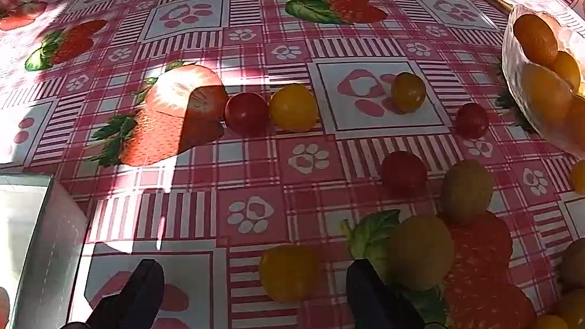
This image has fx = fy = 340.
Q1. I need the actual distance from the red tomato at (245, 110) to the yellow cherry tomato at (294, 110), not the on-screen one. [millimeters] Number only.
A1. 23

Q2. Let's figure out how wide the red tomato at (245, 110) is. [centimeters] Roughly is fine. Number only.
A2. 2

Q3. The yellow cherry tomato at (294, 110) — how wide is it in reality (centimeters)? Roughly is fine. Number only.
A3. 2

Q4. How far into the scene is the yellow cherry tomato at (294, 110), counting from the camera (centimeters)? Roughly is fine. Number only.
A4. 16

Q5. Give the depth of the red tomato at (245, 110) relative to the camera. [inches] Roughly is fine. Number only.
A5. 6

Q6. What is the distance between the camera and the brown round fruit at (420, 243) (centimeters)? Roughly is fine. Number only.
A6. 11

